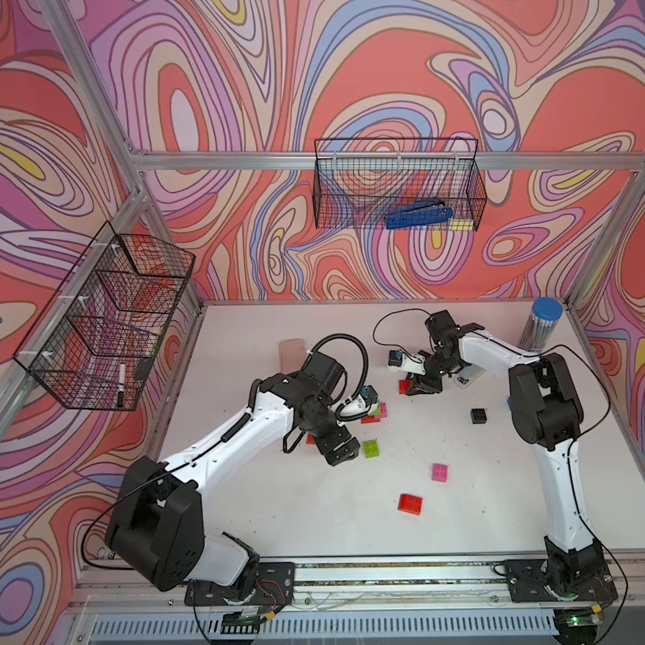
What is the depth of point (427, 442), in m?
0.933
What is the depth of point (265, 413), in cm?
54.8
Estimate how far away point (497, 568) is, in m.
0.763
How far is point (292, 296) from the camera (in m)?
1.251
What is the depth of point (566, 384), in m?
0.625
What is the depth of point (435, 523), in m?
0.822
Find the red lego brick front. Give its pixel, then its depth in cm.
(414, 504), 83.1 cm
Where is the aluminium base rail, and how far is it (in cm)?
(438, 601), 73.8 cm
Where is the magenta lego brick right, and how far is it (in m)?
(439, 472), 0.873 m
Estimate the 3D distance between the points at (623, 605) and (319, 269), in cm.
102.0
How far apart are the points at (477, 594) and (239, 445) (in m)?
0.561
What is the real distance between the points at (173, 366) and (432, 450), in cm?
75.9
